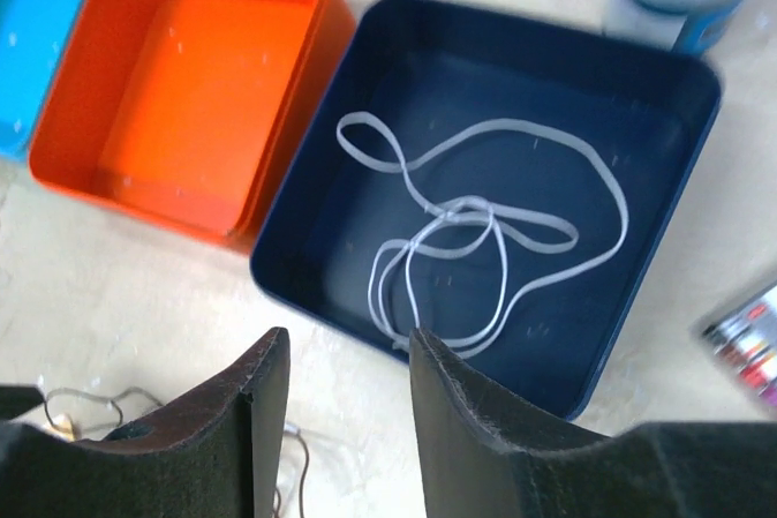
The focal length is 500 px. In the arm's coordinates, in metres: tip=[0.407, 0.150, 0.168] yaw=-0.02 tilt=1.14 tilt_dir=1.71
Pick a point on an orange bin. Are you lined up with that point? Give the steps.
Orange bin: at (193, 77)
Spot straight below the gripper: (436, 364)
Offset right in the image ≈ -0.176 m
Offset up in the image ≈ 0.218 m
Image right, in the arm's axes = (cos(yaw), sin(yaw)) = (cos(-0.02), sin(-0.02)) = (1.000, -0.020)
Image up, in the arm's axes = (-sin(yaw), cos(yaw)) = (0.020, 1.000)
Move = offset right · image right + offset up · image up = -0.176 · (1.000, -0.020) + 0.218 · (0.020, 1.000) = (-0.172, 0.222) m
New position = tip + move = (0.407, 0.150) + (-0.172, 0.222) = (0.235, 0.372) m
Length of the move = √((-0.172)² + 0.222²) = 0.281 m
Lined up (within 0.02 m)? 0.281 ≥ 0.02, so no
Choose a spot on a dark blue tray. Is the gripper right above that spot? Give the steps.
Dark blue tray: at (451, 66)
Spot straight below the gripper: (436, 364)
Offset right in the image ≈ 0.017 m
Offset up in the image ≈ 0.184 m
Image right, in the arm's axes = (cos(yaw), sin(yaw)) = (cos(-0.02), sin(-0.02)) = (1.000, -0.020)
Image up, in the arm's axes = (-sin(yaw), cos(yaw)) = (0.020, 1.000)
Move = offset right · image right + offset up · image up = 0.017 · (1.000, -0.020) + 0.184 · (0.020, 1.000) = (0.021, 0.184) m
New position = tip + move = (0.407, 0.150) + (0.021, 0.184) = (0.428, 0.334) m
Length of the move = √(0.021² + 0.184²) = 0.185 m
Lined up (within 0.02 m)? 0.185 ≥ 0.02, so no
